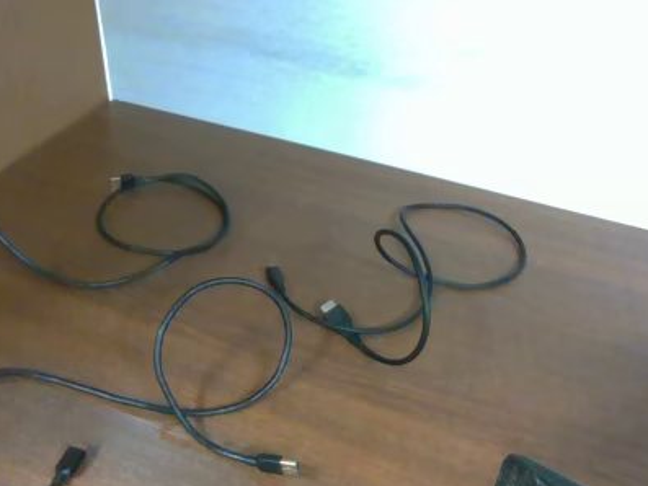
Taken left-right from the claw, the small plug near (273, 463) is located 1.7 cm to the right.
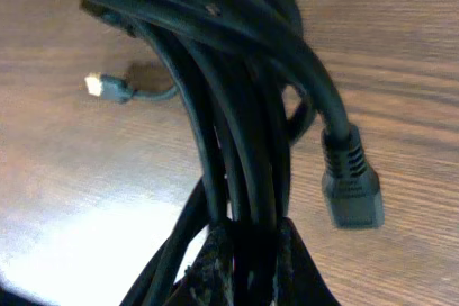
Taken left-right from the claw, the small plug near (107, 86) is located 9.9 cm to the left.
